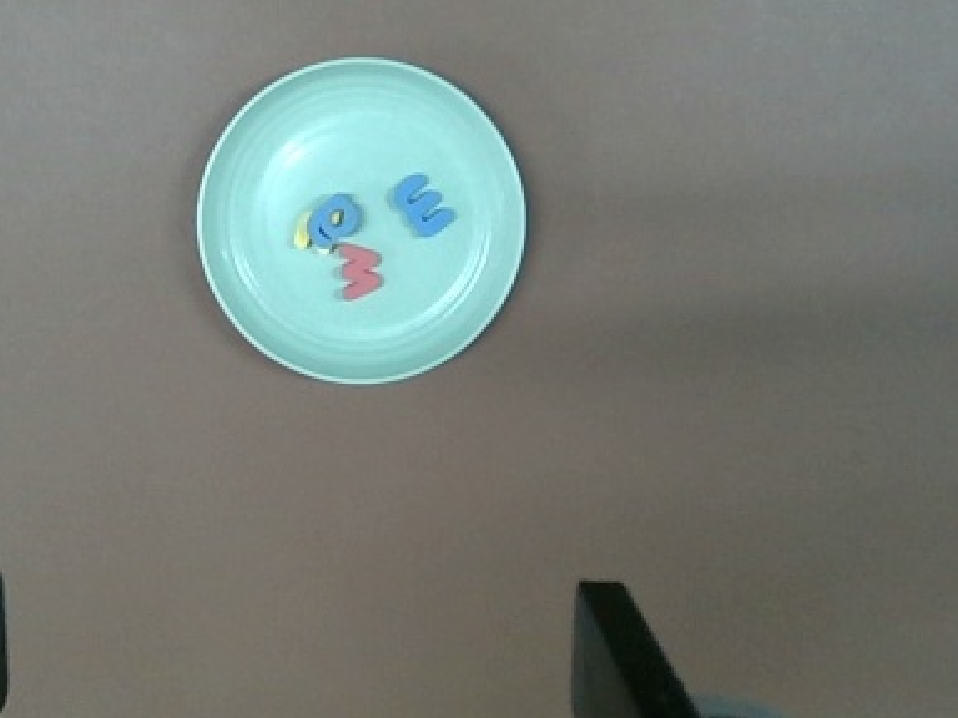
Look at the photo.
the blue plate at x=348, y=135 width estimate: 20 centimetres
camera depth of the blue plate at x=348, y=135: 60 centimetres
